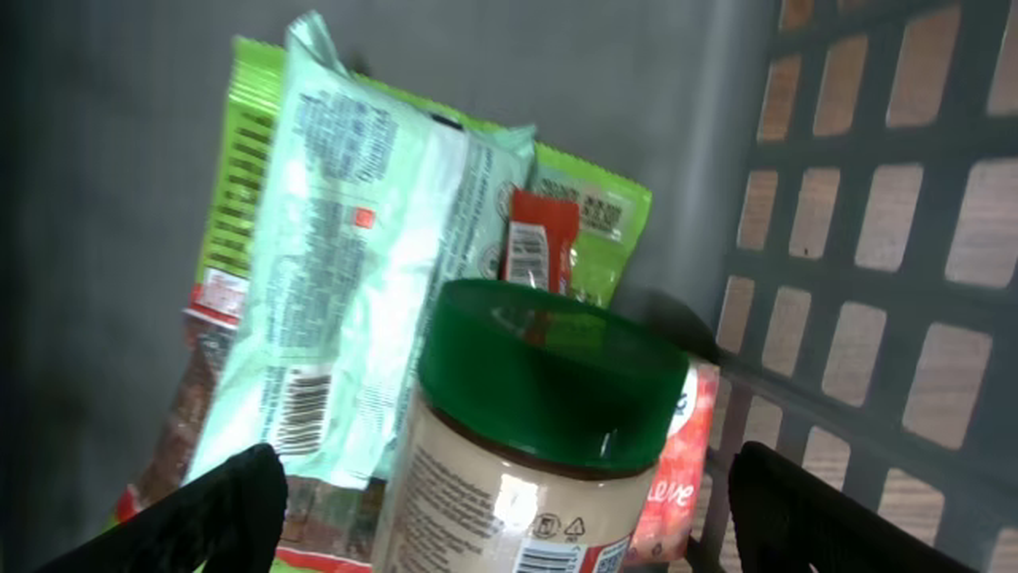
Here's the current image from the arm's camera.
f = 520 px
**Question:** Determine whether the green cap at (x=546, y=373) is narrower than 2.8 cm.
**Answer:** no

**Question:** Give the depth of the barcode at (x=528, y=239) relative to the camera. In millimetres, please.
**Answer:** 168 mm

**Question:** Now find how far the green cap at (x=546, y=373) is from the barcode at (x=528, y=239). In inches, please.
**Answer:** 2.7 in

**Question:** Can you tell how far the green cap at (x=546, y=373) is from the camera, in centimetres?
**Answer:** 10.7 cm

